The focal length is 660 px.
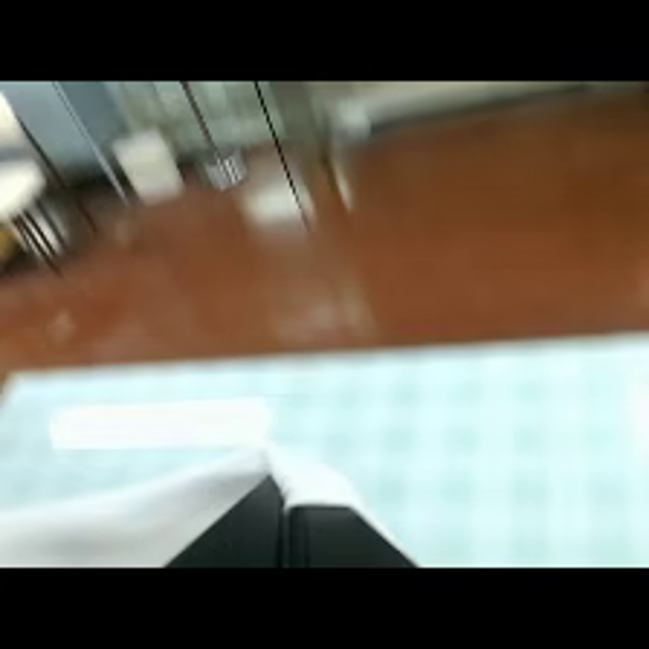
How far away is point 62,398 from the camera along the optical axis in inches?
41.90

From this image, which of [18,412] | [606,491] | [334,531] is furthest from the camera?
[18,412]

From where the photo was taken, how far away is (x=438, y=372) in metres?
0.86

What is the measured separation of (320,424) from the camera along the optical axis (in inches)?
33.84

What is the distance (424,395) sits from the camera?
84.4 cm

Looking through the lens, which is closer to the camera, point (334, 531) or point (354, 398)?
point (334, 531)

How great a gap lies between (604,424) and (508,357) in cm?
14.8

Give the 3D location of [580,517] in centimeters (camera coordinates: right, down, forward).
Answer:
(30.2, 15.7, 67.2)

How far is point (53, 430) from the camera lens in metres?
1.02

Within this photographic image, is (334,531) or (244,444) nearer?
(334,531)

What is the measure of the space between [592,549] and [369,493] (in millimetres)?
234

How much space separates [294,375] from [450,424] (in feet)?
0.79

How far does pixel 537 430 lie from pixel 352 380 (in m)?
0.25

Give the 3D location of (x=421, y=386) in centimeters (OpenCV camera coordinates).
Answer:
(18.0, 3.2, 85.5)

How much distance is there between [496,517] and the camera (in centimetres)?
69.9

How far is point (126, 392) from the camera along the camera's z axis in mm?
1027

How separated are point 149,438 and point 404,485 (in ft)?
1.23

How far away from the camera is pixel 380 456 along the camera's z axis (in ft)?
2.61

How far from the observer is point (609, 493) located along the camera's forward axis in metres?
0.68

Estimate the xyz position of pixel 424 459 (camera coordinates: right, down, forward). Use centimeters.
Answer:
(16.7, 11.4, 77.6)

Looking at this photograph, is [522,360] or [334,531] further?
[522,360]

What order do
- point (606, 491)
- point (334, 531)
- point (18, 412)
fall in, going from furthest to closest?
point (18, 412), point (606, 491), point (334, 531)

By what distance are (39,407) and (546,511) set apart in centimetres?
76.9
